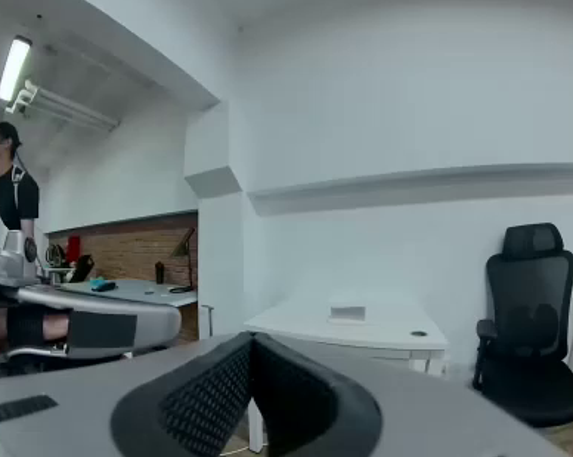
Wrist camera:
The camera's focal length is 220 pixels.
### Is the spot at pixel x=262, y=210 in front of the spot at pixel x=396, y=269, as seen from the camera? (yes/no)
No

### Camera-to-spot at pixel x=319, y=43 range?
132 centimetres

### Is the spot at pixel x=164, y=120 or is the spot at pixel x=334, y=80 the farther one from the camera?
The spot at pixel x=164, y=120

### Find the depth of the spot at pixel x=366, y=53.
120 centimetres

### Tell me how far it is between the spot at pixel x=334, y=80 and the spot at pixel x=319, y=43.
38 centimetres

### Looking at this photo, what's the depth of the spot at pixel x=173, y=34?
100 centimetres

